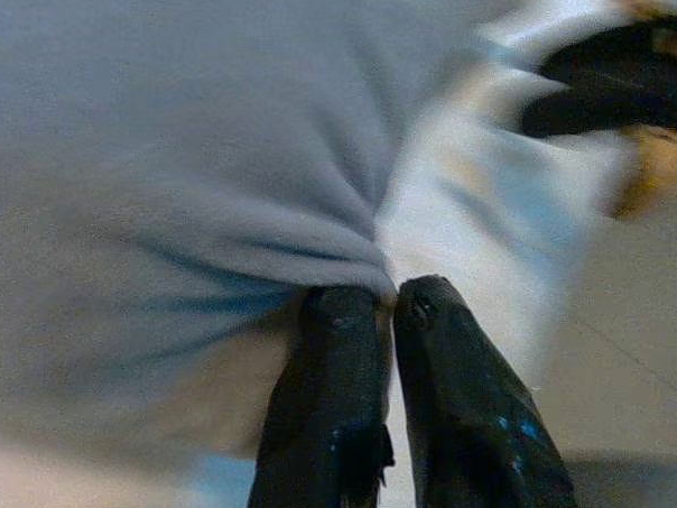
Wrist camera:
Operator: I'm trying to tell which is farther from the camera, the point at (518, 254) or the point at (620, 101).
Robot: The point at (518, 254).
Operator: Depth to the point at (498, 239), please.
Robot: 24.5 cm.
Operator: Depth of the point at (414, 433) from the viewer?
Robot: 6.9 cm.
